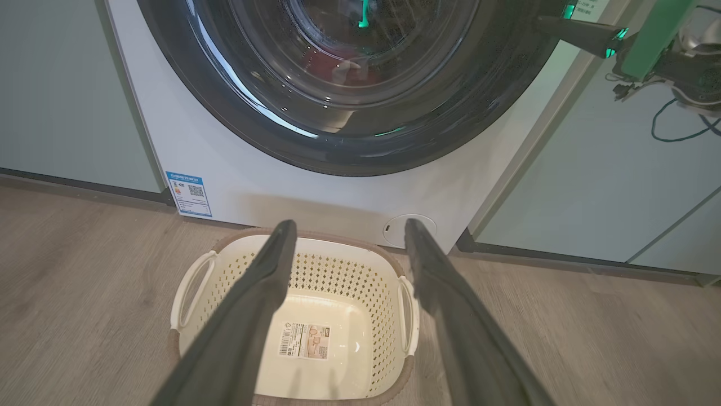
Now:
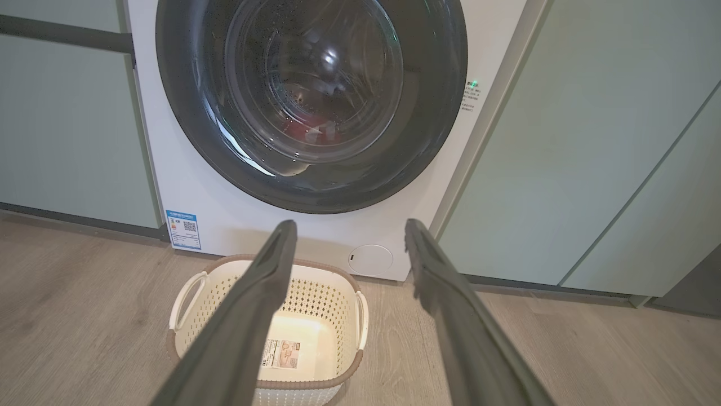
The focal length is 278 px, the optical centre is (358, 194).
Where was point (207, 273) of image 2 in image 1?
[216, 252]
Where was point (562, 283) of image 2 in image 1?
[630, 260]
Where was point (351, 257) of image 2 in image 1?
[387, 228]
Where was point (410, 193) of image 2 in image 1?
[470, 152]
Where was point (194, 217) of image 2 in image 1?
[199, 181]
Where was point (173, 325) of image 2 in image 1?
[175, 324]
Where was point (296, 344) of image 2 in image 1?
[325, 329]
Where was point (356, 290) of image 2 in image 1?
[399, 274]
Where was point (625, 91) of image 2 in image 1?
out of view
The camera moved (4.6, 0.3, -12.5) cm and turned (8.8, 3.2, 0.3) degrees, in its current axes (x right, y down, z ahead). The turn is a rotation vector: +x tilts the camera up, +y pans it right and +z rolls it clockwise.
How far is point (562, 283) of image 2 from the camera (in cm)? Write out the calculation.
Same point in image 1: (630, 260)
Lens distortion: too large to triangulate
Estimated depth ≈ 77.9 cm
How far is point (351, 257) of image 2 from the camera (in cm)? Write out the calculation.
Same point in image 1: (387, 228)
Lens distortion: small
Corrected for the turn = (387, 228) rotated by (-8.8, -3.2, -0.3) degrees = (372, 272)
Disparity in x = 372 − 351 = 21 px
Pixels from centre = 372 − 358 = 14 px
Depth = (focal length × move right − pixels from centre × move ahead) / disparity = (278 × 4.6 − 14 × (-12.5)) / 21 = (1278.8 − (-175)) / 21 = 1453.8 / 21 = 69.2 cm
